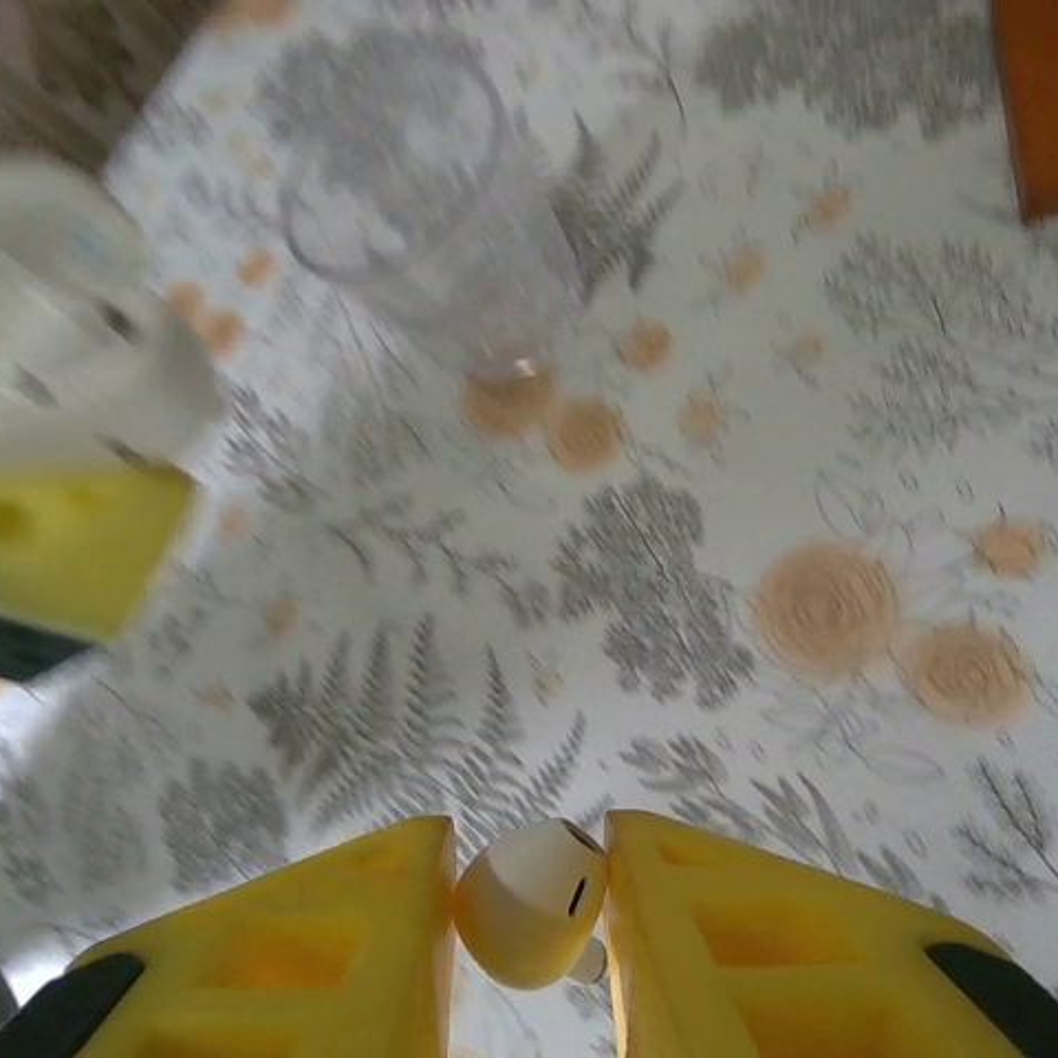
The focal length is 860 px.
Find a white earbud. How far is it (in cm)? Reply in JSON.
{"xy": [525, 915], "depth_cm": 8.1}
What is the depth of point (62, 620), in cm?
15.0
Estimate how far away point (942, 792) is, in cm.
23.2
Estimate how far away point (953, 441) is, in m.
0.259
